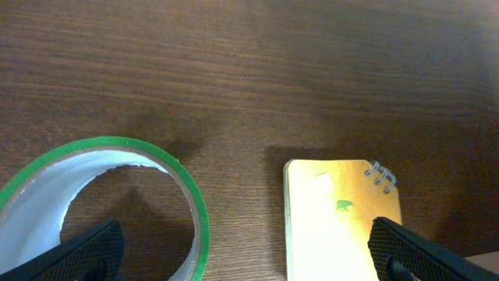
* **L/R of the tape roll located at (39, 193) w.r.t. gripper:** left
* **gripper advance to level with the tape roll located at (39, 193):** 2 centimetres
